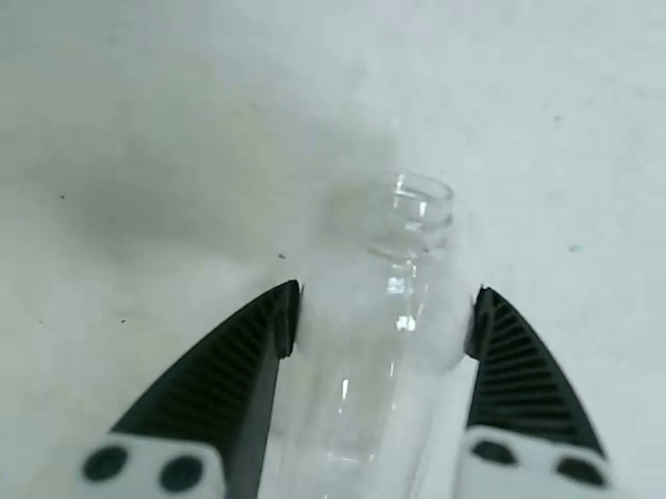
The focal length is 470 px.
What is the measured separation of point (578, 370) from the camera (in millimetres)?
145

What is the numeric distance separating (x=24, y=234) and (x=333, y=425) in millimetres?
108

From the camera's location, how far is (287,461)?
0.16 metres

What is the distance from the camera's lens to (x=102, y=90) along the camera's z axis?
0.382ft

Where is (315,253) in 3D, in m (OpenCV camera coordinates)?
(-0.007, 0.001, 0.132)

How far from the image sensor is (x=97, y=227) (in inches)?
5.17

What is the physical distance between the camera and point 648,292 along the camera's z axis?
13.3 centimetres

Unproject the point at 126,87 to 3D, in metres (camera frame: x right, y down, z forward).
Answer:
(-0.053, -0.040, 0.116)

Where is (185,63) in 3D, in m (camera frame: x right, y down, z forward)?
(-0.037, -0.045, 0.113)

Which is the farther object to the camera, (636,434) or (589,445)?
(636,434)

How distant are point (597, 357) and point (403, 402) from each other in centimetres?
6.0

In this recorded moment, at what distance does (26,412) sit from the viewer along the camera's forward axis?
0.524ft

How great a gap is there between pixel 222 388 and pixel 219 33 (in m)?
0.08

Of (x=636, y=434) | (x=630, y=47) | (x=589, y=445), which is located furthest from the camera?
(x=636, y=434)

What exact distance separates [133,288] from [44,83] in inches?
2.31

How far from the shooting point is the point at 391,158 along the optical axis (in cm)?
12.1

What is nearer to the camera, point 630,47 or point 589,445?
point 589,445

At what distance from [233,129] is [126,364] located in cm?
8.5

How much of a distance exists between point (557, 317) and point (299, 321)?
7.5 centimetres

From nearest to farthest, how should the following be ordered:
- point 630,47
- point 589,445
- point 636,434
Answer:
point 589,445 → point 630,47 → point 636,434

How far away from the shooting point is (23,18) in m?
0.11

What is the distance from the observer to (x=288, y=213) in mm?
128
